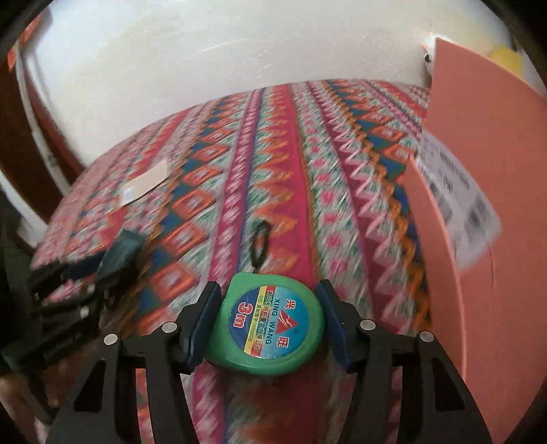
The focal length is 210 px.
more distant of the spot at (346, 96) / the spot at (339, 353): The spot at (346, 96).
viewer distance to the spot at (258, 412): 8.2 cm.
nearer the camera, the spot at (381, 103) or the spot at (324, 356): The spot at (324, 356).
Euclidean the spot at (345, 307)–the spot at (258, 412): 7.8 cm.
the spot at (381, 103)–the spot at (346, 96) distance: 7.0 cm.
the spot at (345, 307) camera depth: 8.6 cm.
